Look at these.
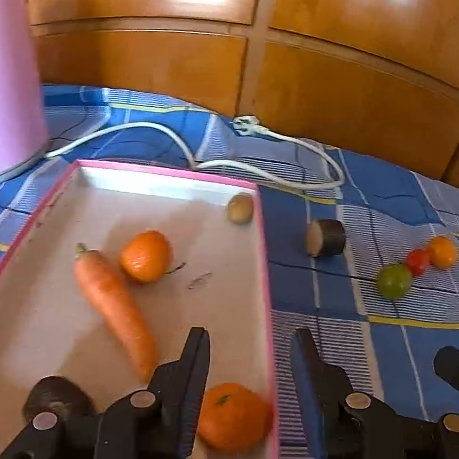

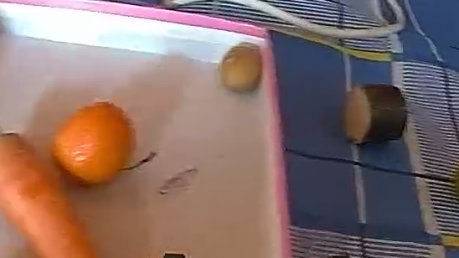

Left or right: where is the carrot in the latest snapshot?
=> left
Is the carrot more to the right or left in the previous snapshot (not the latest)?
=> left
